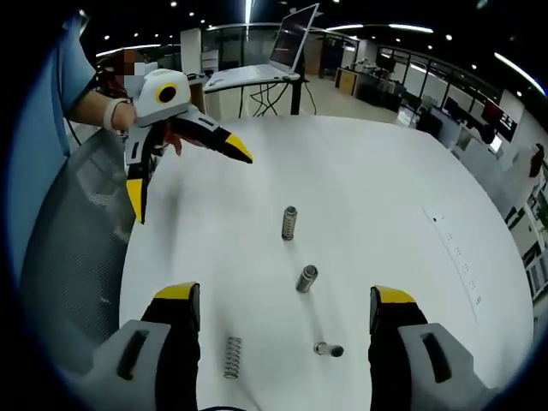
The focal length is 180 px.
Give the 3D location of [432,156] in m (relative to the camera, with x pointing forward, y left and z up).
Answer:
(0.491, -0.575, 0.202)

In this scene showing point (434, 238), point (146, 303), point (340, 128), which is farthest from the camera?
point (340, 128)

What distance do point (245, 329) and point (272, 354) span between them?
4.2cm

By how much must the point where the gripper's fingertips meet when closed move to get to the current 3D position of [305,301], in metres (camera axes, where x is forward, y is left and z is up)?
(0.066, -0.024, -0.046)

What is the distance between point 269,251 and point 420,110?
5.37 m

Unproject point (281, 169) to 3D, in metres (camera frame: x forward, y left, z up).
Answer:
(0.347, 0.001, 0.077)

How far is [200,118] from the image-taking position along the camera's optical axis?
8.43 inches

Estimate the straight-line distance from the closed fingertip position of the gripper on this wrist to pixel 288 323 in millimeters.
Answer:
81

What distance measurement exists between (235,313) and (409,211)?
1.145 ft

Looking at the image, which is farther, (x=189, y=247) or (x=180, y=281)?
(x=189, y=247)

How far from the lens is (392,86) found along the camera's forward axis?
10.736 ft

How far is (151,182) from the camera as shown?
313 mm

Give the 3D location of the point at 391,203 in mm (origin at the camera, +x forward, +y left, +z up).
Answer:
(307, -214, 12)

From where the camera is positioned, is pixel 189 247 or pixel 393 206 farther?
pixel 393 206

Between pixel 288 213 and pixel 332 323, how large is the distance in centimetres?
14.0

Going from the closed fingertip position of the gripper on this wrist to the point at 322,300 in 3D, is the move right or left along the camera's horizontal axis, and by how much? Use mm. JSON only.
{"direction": "right", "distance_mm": 44}

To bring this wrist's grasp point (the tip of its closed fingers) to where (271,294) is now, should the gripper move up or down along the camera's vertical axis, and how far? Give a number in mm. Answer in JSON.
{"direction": "down", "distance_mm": 38}

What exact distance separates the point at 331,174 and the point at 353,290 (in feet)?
0.75

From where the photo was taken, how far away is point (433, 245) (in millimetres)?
245

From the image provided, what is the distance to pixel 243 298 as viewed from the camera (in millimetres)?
191

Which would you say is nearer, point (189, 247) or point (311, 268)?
point (311, 268)

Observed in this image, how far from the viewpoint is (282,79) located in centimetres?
39.2

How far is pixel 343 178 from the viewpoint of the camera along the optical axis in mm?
344

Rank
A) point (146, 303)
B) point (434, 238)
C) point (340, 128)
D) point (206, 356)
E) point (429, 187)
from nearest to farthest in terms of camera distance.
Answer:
point (206, 356)
point (146, 303)
point (434, 238)
point (429, 187)
point (340, 128)

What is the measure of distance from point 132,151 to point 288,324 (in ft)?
0.88

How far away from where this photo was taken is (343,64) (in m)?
3.85

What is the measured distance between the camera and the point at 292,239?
24.8 cm
